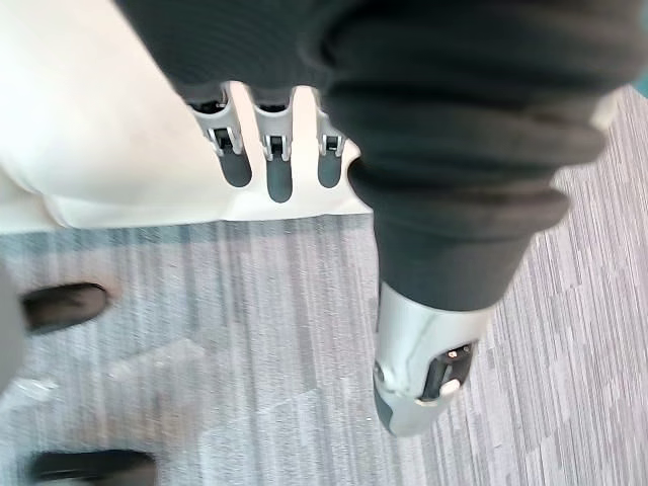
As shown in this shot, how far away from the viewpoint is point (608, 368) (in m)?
1.395

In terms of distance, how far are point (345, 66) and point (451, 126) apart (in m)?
0.019

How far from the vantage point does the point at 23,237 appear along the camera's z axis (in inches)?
18.76

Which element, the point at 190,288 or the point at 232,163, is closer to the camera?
the point at 232,163

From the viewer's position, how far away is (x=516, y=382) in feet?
3.353

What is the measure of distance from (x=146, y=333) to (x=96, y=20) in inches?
19.25

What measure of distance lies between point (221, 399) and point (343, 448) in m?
0.299

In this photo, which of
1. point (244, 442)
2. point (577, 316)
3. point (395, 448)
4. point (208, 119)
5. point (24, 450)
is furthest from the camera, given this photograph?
point (577, 316)

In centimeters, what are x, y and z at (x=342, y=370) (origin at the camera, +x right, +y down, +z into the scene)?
(2.5, 26.9, 70.1)

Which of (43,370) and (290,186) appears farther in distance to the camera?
(43,370)

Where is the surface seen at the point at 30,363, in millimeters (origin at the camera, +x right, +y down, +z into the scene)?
(-454, 170, 463)

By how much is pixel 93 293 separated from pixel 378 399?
1.908ft

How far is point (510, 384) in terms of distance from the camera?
1.004m

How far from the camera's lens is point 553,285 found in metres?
1.207

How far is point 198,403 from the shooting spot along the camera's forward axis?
55.8cm

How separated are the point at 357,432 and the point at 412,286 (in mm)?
758

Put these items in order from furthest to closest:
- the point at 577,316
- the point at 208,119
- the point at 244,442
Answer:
1. the point at 577,316
2. the point at 244,442
3. the point at 208,119

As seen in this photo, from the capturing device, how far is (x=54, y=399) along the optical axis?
46.8cm

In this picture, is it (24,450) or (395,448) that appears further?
(395,448)

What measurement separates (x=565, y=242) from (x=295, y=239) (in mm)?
1220

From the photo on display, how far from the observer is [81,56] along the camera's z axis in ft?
0.606

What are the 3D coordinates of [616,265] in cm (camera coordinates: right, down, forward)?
(142.7, 7.1, 154.3)

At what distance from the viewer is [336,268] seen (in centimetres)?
72.2
